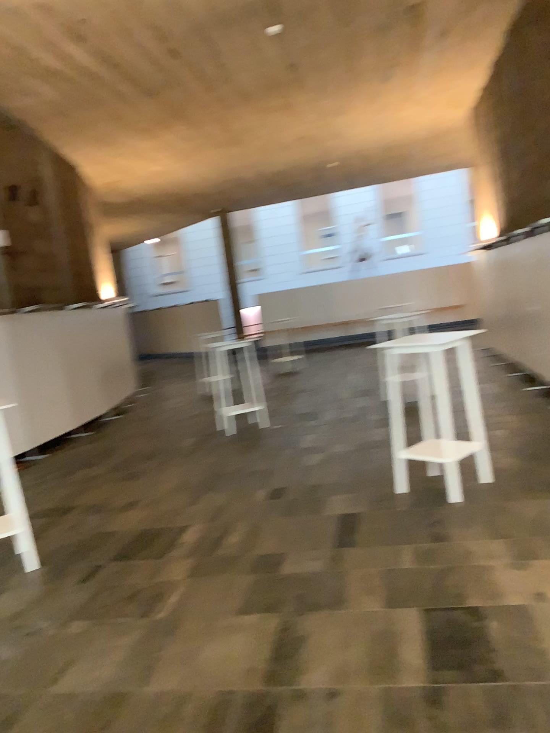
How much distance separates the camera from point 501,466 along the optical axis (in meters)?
4.94

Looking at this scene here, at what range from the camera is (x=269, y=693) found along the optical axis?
2.52 metres

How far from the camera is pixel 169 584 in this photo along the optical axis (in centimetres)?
366

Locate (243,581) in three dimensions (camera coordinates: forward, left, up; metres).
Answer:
(3.56, 0.18, -1.31)

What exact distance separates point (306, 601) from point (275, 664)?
21.6 inches

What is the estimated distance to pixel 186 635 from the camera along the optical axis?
10.0 ft

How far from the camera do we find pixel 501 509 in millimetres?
4078

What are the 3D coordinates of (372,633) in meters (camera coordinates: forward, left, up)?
(2.84, -0.46, -1.29)

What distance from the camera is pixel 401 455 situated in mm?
4793

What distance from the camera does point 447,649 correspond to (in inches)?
103

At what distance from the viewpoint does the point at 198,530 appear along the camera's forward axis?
4.47 m

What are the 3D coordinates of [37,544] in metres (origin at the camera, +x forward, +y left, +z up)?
(4.67, 1.82, -1.43)

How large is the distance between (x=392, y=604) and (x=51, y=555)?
257cm

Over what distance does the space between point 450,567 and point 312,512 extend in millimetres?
1342

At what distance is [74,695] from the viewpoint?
2.70m
